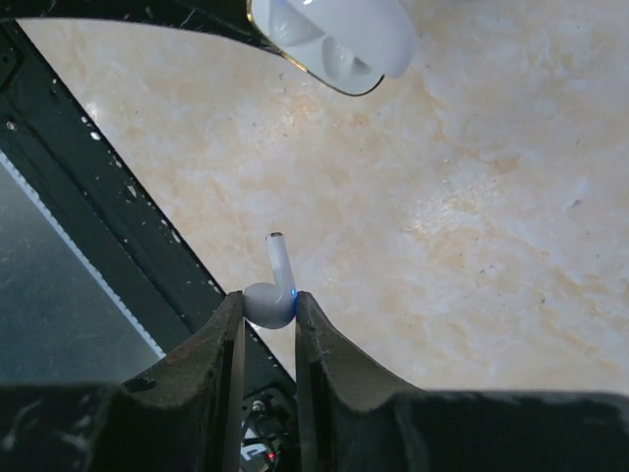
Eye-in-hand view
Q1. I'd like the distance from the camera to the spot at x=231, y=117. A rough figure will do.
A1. about 364 mm

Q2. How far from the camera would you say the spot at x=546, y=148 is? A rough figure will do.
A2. about 315 mm

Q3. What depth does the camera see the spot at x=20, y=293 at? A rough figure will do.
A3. about 508 mm

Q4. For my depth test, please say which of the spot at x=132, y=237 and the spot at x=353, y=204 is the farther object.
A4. the spot at x=132, y=237

